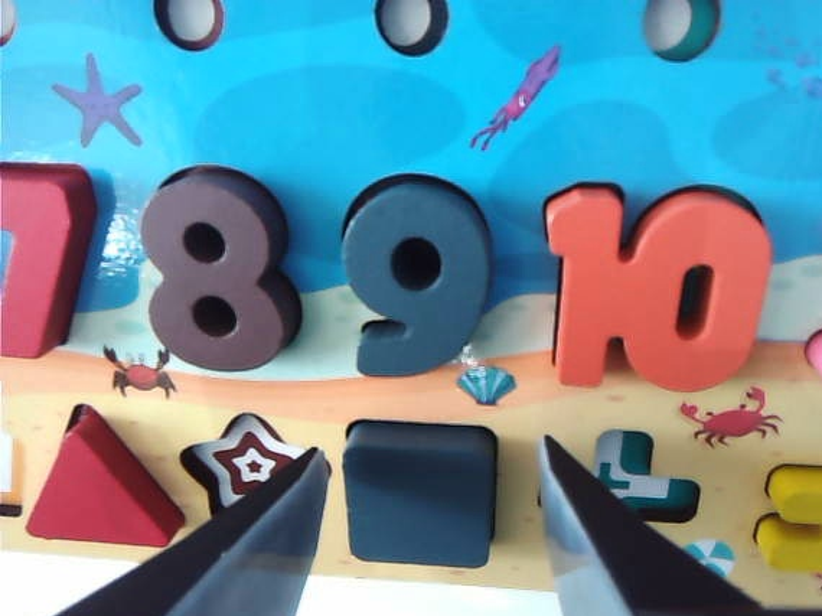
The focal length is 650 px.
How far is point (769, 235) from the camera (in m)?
0.13
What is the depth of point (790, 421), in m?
0.14
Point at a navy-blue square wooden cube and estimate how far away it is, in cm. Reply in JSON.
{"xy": [421, 479], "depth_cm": 14.8}
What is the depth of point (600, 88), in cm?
11.9
